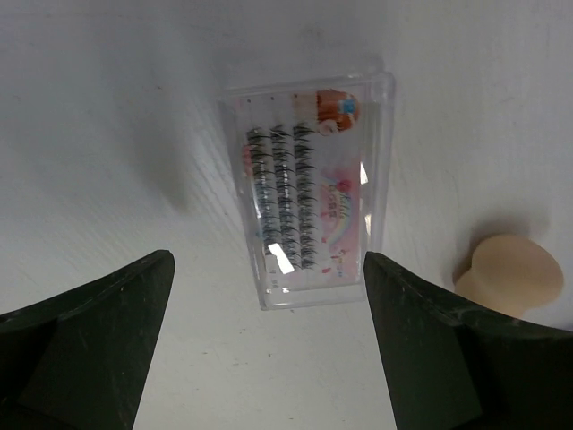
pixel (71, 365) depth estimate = 3.1 inches
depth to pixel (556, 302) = 8.5 inches
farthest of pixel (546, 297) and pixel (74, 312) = pixel (546, 297)
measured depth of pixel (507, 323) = 2.9 inches
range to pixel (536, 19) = 4.8 inches
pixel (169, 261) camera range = 5.8 inches
